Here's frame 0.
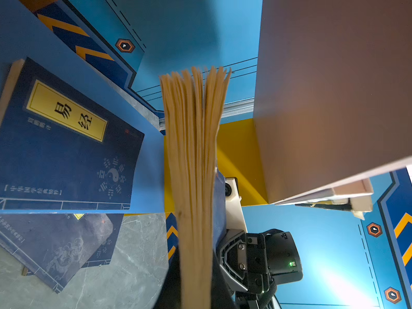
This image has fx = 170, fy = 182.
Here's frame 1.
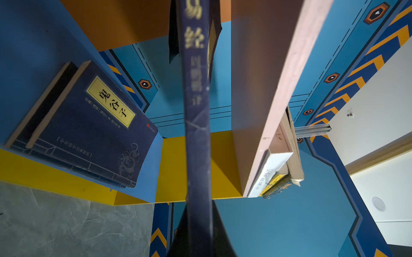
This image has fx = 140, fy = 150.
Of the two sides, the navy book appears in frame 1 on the left.
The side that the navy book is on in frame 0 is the left.
